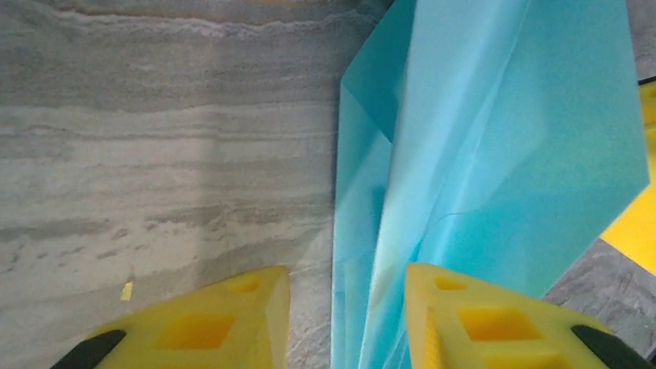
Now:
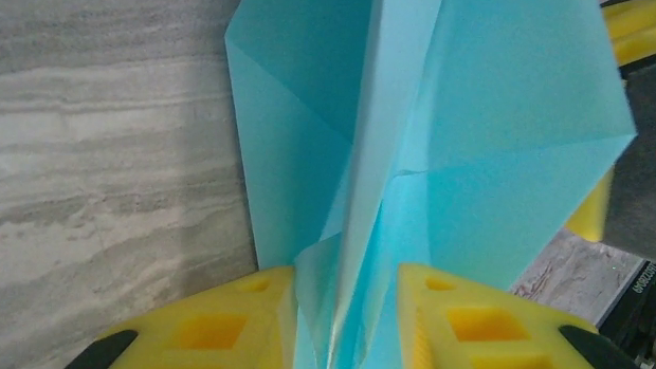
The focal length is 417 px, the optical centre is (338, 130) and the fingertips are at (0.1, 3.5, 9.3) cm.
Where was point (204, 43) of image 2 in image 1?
[321, 91]
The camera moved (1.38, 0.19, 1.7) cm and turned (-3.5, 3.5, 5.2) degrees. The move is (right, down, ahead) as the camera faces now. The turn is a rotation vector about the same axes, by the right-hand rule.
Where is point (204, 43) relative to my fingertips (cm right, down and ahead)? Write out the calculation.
Same point in image 1: (321, 91)
Lens distortion: small
Corrected for the turn = (321, 91) rotated by (3.5, -3.5, -5.2) degrees = (291, 68)
Shift in x = 291 - 204 = 87 px
Pixels from centre = 291 - 338 = -47 px
Depth = (focal length × move right - pixels from centre × move ahead) / shift = (417 × 1.38 - (-47) × 1.7) / 87 = (575.46 - (-79.9)) / 87 = 655.36 / 87 = 7.5 cm
Right of the camera = (x - centre x) × depth / focal length = (204 - 338) × 7.5 / 417 = -2.4 cm
Down from the camera = (y - centre y) × depth / focal length = (43 - 130) × 7.5 / 417 = -1.6 cm
Offset = (right, down, depth) - fingertips = (-2.4, -1.6, 7.5) - (0.1, 3.5, 9.3) = (-2.5, -5.1, -1.8) cm
Would closing now pinch that exact spot? no
